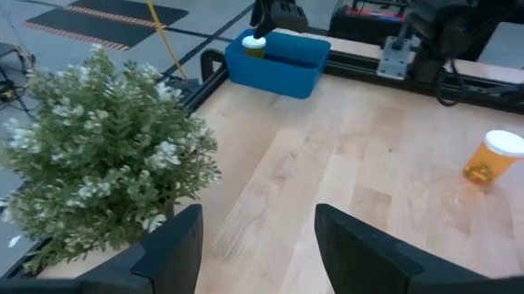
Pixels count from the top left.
(1) Camera's-eye view: which sideways move, left or right, would carry the gripper clear of the plant?
Solution: right
(2) If the white cap seen at x=504, y=141 were reflected across the gripper in the camera view, which side of the gripper would it end up on, right or left?
Solution: left
(3) Should a planner that only sees the right half of the picture be able to grasp the plant?
Solution: no
(4) For an observer way out past the white cap seen at x=504, y=141 and the plant, facing the camera, which would be the foreground object, the plant or the white cap seen at x=504, y=141?
Solution: the white cap
(5) If the white cap seen at x=504, y=141 were slid straight up to the top edge of the photo, would it still be in the left half?
Solution: no
